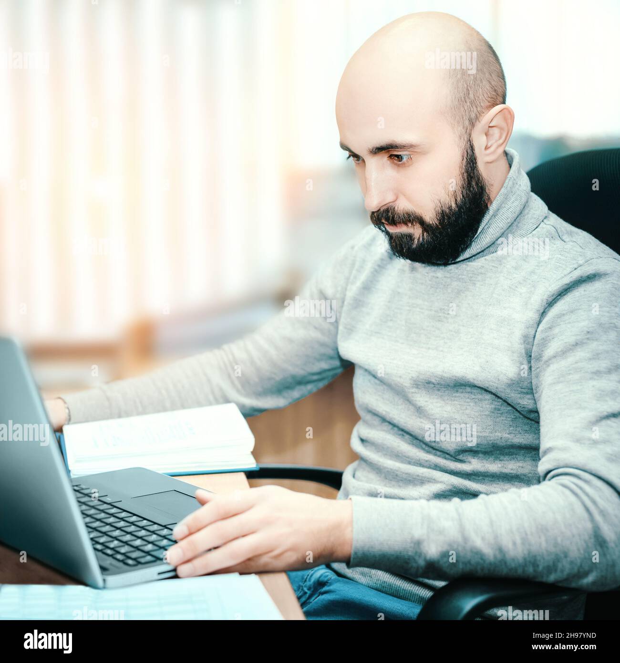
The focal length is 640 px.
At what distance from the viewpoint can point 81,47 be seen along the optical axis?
5.64ft

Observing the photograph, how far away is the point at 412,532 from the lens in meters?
0.64

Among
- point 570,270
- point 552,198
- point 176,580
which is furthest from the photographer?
point 552,198

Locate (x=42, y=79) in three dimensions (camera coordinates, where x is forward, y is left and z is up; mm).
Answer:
(1718, 718, 677)

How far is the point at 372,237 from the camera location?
1.17m

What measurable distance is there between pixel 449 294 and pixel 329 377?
13.7 inches

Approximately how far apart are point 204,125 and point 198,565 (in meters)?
1.45

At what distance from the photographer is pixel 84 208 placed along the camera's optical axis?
1.76m

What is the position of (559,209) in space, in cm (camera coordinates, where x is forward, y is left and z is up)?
(102, -40, 19)

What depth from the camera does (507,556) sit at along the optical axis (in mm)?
633

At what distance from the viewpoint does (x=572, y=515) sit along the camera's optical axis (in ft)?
2.09

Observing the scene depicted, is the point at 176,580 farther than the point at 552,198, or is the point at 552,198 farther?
the point at 552,198

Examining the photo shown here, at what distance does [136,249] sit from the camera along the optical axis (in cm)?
179

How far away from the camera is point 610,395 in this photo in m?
0.70

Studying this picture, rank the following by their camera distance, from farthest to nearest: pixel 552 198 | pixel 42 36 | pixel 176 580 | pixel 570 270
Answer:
pixel 42 36, pixel 552 198, pixel 570 270, pixel 176 580

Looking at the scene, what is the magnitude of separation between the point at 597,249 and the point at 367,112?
374mm

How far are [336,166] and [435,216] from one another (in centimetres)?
94

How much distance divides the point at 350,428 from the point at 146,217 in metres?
0.85

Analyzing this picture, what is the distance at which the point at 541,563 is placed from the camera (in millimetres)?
633

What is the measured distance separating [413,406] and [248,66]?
1221 mm

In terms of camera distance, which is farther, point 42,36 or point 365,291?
point 42,36

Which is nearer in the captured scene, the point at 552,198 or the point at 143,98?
the point at 552,198

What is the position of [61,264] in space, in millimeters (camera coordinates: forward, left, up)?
(1765, 686, 185)
